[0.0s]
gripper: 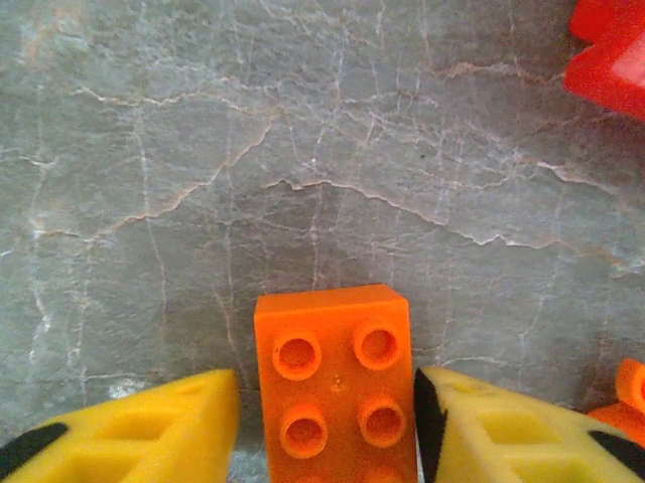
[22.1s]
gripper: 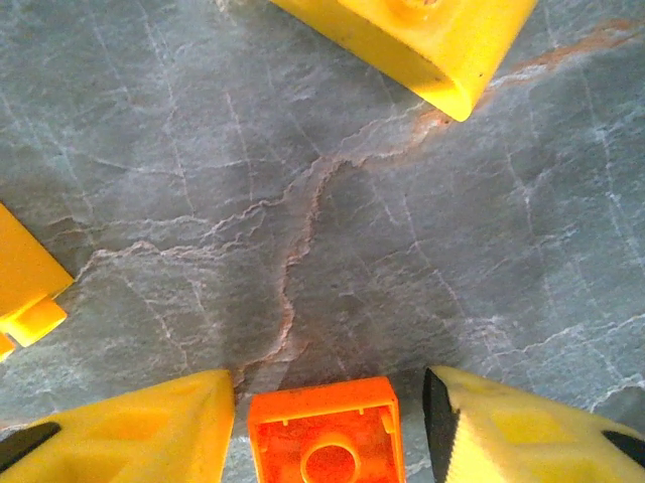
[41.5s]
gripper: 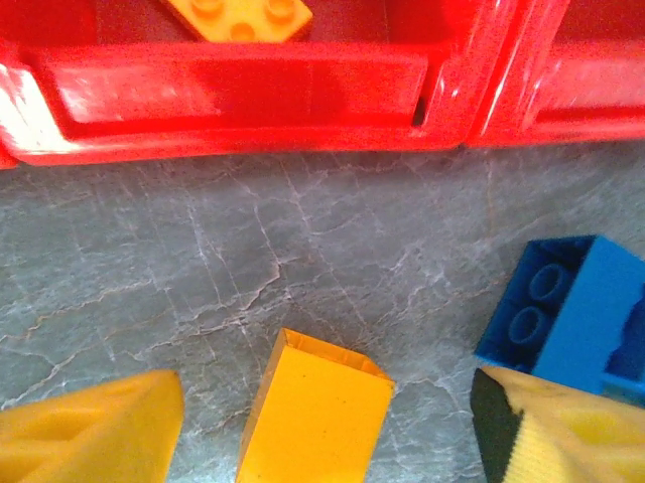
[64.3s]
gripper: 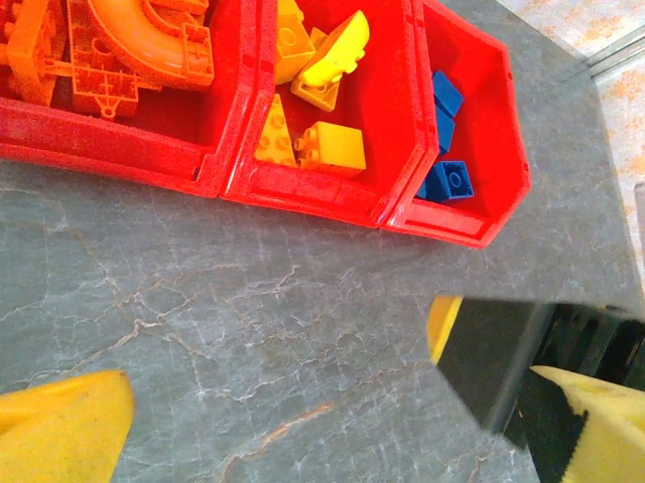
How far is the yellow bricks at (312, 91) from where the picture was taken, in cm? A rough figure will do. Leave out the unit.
30
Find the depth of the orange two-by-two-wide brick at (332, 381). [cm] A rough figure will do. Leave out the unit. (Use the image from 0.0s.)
8
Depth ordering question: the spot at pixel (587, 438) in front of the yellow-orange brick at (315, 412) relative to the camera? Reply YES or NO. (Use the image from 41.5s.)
YES
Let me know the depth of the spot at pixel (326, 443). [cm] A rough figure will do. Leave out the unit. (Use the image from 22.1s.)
8
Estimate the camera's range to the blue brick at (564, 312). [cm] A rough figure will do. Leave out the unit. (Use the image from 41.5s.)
11
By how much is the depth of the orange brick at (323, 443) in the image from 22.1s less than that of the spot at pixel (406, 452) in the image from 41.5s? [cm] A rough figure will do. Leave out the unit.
5
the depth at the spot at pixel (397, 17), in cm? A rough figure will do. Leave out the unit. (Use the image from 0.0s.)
10
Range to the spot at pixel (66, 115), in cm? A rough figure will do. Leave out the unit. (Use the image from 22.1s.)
8
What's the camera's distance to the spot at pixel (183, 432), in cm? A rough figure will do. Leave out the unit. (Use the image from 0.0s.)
6
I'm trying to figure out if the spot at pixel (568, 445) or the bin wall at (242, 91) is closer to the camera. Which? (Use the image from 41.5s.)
spot at pixel (568, 445)
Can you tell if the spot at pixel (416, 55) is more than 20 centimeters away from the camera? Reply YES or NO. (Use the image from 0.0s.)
NO
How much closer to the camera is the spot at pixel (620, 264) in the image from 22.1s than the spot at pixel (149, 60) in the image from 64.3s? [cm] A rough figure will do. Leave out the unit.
12
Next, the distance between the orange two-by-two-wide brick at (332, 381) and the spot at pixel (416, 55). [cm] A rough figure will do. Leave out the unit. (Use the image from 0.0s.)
8
